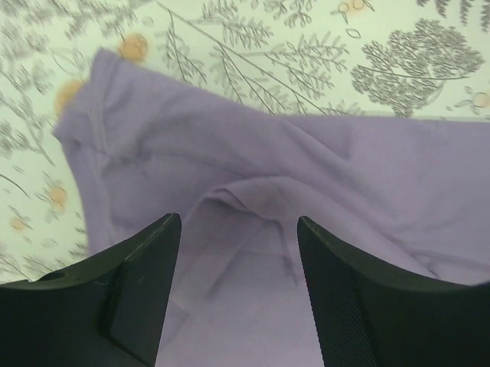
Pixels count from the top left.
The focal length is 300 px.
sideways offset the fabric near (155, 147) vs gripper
56 mm left, roughly.
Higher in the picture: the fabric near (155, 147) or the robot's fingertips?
The fabric near (155, 147) is higher in the picture.
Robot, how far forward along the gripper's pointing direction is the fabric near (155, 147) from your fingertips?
About 71 mm.
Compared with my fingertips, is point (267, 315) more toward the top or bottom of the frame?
Point (267, 315) is closer to the bottom edge than the fingertips.
